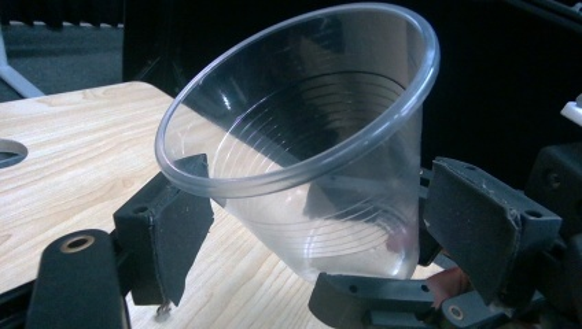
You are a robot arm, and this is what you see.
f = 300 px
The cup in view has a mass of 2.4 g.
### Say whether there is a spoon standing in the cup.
No, there isn't.

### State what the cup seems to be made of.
Clear plastic

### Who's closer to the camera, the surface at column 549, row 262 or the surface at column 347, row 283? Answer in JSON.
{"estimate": "surface at column 549, row 262"}

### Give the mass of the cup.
2.4 g

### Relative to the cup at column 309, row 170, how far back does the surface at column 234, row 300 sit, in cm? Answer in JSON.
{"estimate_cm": 20.5}

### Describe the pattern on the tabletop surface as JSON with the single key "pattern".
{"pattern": "wood grain"}

